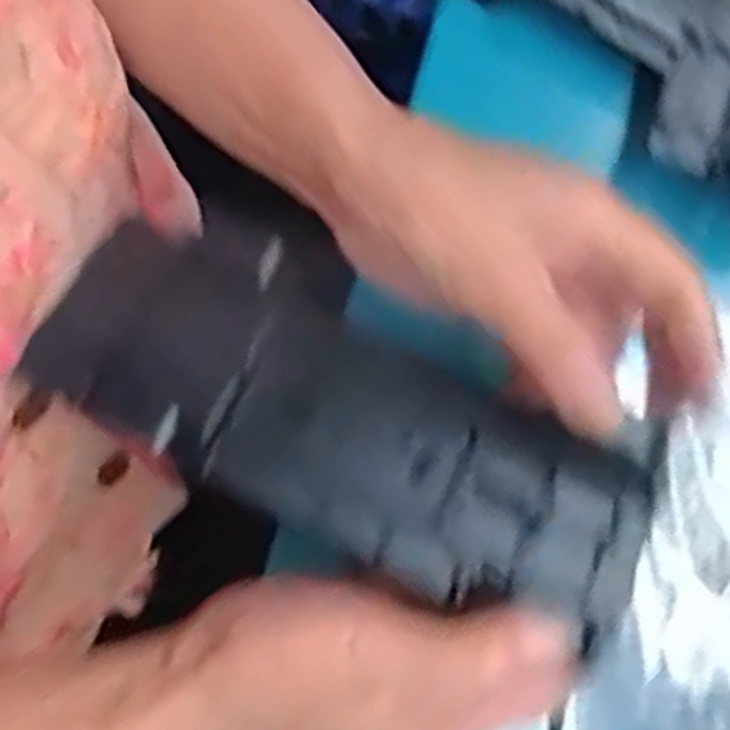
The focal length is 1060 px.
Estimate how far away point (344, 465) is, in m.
0.319
